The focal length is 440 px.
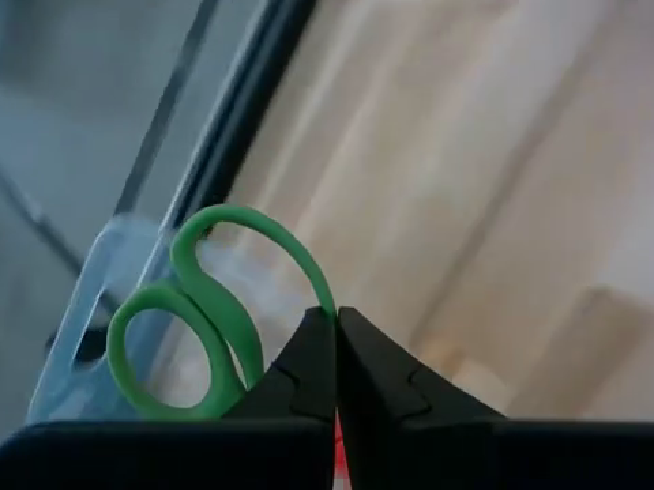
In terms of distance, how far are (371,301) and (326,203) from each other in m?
0.057

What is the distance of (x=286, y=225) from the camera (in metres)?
0.248

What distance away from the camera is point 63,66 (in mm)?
1832

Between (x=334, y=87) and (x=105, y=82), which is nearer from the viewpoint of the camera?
(x=334, y=87)

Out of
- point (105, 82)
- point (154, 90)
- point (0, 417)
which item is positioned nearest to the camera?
point (154, 90)

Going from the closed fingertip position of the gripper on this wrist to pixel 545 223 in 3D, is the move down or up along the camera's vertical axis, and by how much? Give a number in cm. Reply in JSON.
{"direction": "up", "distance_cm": 2.9}

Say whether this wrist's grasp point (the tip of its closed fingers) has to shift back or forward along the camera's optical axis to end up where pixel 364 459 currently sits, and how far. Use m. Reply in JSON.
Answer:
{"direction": "back", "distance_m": 0.035}

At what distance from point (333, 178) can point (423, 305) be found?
8.0 centimetres

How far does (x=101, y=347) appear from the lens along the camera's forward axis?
0.759 ft

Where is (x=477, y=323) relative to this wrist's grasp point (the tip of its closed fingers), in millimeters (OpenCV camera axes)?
(64, 14, 90)

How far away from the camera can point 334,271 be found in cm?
23.2

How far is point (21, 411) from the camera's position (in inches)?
71.75

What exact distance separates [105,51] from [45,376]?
1860 millimetres

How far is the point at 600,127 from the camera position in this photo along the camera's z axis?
0.601 feet

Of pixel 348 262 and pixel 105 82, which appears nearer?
pixel 348 262

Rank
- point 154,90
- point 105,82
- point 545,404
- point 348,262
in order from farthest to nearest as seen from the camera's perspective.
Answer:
point 105,82, point 154,90, point 348,262, point 545,404

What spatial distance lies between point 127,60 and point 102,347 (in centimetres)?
172.8

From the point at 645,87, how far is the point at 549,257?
0.239 ft

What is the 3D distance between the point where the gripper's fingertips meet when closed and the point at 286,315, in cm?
13.7

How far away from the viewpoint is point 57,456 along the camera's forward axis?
0.033 metres

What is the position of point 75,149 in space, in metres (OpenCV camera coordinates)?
(-1.046, -0.400, 1.755)

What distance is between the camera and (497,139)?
20.0 cm

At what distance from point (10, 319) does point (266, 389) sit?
2.358m

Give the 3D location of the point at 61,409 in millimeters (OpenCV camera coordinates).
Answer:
(-150, 93, 237)

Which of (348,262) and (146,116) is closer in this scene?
(348,262)

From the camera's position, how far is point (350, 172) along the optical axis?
0.231 m

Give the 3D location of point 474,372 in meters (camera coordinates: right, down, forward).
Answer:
(0.065, 0.056, 0.198)
